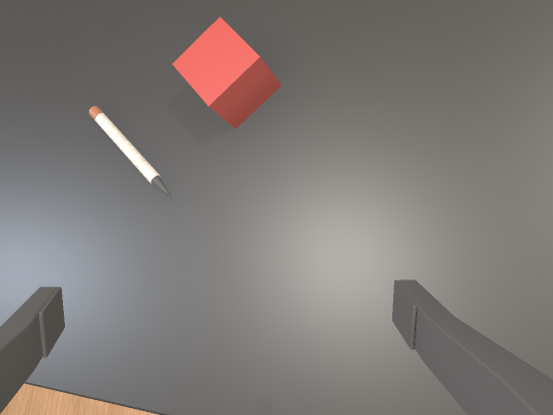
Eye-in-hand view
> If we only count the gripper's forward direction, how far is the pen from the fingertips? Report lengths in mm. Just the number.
282
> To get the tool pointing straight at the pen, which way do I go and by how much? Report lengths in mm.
left 80, then up 0
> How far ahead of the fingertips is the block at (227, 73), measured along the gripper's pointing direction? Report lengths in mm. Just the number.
226
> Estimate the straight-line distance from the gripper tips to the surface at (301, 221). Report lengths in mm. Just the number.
217
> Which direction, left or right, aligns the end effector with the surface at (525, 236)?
right
